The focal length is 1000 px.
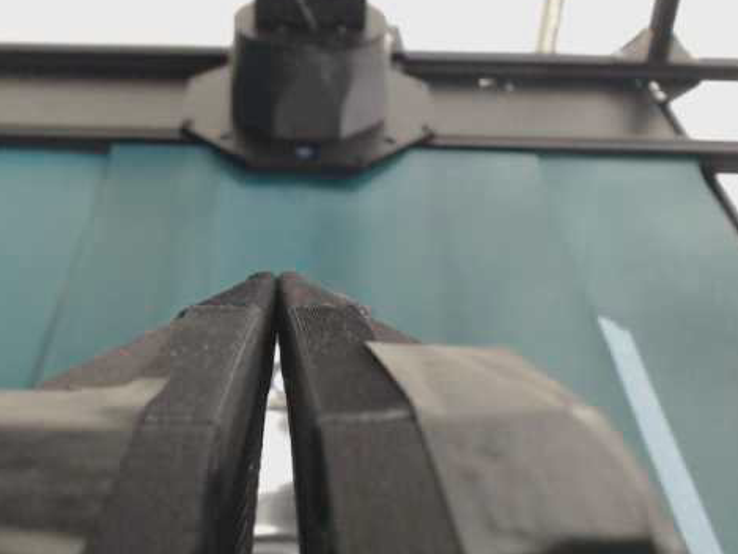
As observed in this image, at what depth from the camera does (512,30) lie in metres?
1.459

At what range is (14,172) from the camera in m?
0.693

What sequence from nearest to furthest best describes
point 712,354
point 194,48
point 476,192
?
1. point 712,354
2. point 476,192
3. point 194,48

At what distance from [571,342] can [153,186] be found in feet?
0.994

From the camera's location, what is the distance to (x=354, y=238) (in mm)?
637

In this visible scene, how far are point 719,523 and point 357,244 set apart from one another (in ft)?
0.892

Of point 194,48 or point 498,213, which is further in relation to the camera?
point 194,48

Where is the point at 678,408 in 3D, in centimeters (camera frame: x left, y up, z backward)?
(-15.5, -6.6, -51.5)

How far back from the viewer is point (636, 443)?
49.0cm

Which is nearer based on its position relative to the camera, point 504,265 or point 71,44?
point 504,265

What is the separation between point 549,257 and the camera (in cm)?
63.0

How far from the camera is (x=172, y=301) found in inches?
22.36

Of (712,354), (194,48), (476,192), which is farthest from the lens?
(194,48)

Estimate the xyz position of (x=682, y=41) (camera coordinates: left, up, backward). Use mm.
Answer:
(-291, 219, -944)

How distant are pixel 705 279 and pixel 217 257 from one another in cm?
29.6

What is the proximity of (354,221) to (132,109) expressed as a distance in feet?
0.806

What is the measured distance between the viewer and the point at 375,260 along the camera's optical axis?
0.616 metres

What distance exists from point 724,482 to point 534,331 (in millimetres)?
132

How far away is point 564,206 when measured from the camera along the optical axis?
686 mm

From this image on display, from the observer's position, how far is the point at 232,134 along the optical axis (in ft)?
2.404

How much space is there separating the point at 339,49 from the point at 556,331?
26.1 centimetres

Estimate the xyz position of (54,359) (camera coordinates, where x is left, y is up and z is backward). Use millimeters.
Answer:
(165, -44, -518)
